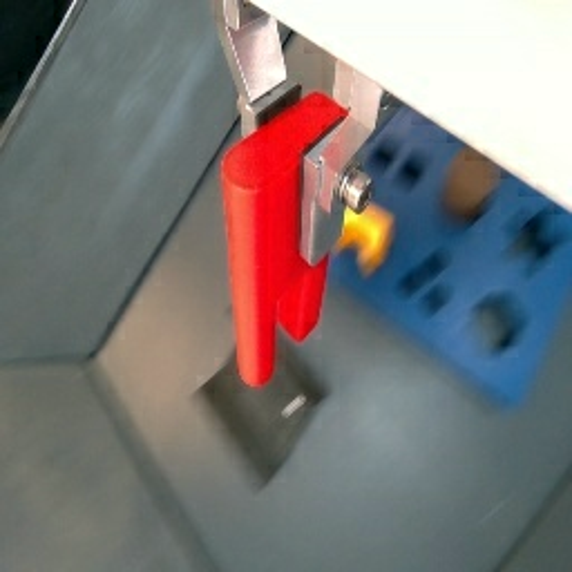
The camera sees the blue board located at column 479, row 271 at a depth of 33.5 centimetres.
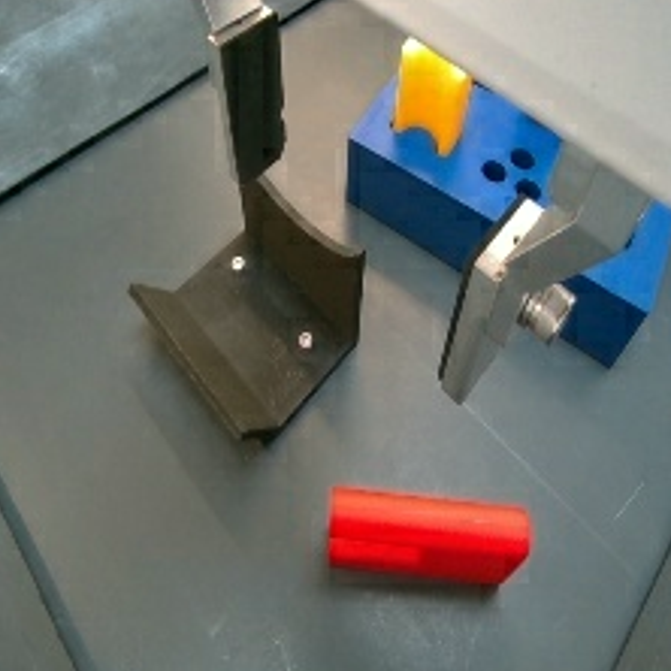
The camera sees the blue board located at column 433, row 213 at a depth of 36.0 centimetres.
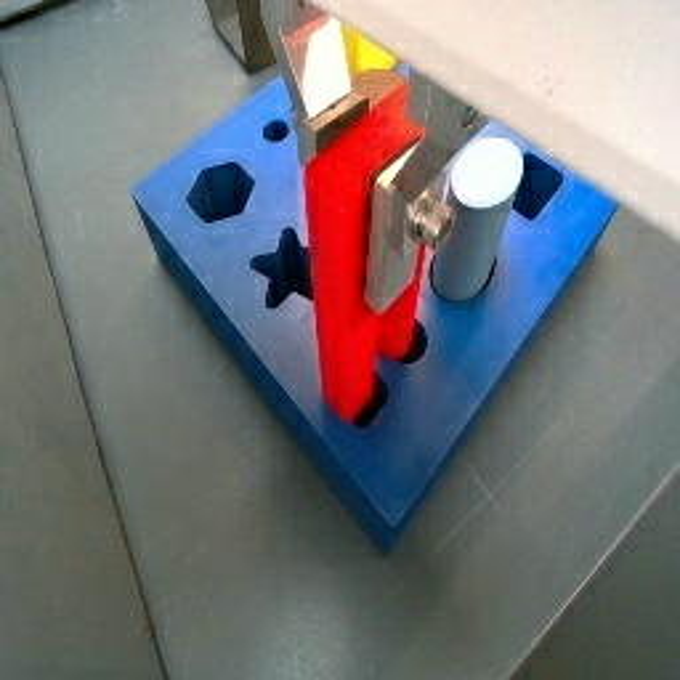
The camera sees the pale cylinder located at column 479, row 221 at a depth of 18.9 centimetres.
